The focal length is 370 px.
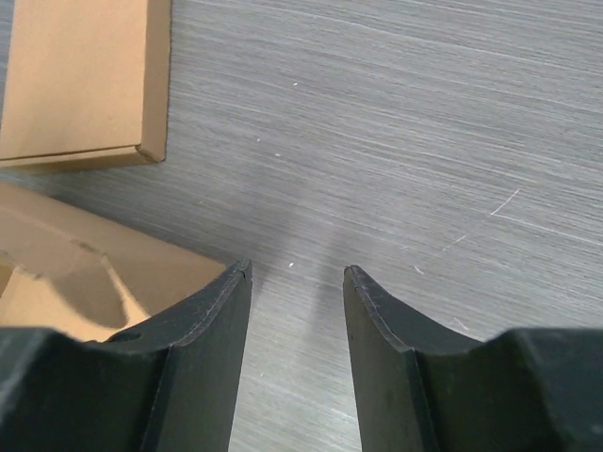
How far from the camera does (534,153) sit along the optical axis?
0.899ft

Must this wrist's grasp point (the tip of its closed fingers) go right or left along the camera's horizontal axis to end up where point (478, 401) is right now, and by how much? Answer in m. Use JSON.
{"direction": "right", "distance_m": 0.023}

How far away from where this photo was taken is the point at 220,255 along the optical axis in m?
0.297

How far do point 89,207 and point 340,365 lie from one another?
253 mm

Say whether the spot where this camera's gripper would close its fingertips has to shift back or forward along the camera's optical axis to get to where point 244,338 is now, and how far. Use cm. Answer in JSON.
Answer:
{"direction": "back", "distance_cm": 2.0}

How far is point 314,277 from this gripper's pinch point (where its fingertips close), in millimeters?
135

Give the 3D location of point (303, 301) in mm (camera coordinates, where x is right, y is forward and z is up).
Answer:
(1, 281, -58)

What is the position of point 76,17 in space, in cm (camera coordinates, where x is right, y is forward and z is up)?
(-19.7, 31.8, 18.2)

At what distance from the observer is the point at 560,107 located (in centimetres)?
27.7

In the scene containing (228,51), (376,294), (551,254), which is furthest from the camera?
(228,51)

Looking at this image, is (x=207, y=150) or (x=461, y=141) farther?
(x=207, y=150)

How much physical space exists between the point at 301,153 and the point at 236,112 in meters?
0.069

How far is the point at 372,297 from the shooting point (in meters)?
0.104

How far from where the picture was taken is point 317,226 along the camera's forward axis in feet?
0.947

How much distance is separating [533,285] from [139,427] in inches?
10.91

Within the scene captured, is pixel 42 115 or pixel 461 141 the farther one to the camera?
pixel 42 115

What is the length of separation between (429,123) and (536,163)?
0.084 m

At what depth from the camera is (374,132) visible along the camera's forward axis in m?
0.295

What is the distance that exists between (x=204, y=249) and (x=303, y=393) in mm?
135

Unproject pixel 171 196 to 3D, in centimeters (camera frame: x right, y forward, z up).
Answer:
(-11.2, 31.2, 2.5)

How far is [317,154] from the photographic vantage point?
0.298m

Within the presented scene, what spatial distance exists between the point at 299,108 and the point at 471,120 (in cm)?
13.7

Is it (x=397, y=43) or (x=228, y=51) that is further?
(x=228, y=51)

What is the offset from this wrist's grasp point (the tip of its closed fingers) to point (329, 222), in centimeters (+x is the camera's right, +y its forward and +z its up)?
(2.3, 13.8, 2.0)

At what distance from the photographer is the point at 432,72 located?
29.6 centimetres

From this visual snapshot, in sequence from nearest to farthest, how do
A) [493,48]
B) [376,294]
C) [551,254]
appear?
[376,294] → [551,254] → [493,48]

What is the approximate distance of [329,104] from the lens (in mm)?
304
